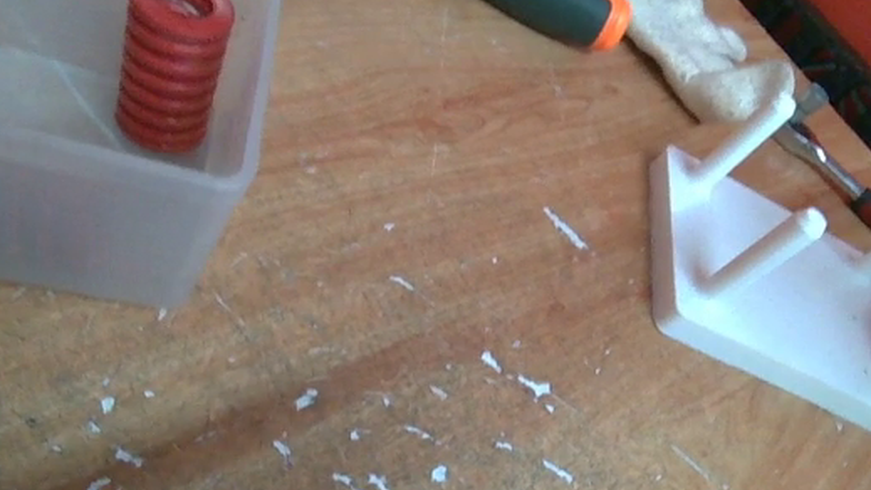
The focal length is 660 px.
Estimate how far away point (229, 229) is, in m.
0.23
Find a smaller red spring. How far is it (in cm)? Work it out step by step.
Location: (170, 61)
Endpoints: (123, 55), (223, 66)
Apparent size = sqrt((223 - 123)**2 + (66 - 55)**2) = 101 px
Physical size ~ 3.1 cm
Depth = focal length * physical size / apparent size = 660 * 3.1 / 101 = 20.3 cm
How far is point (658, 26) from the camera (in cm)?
41.4
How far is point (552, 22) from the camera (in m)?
0.37
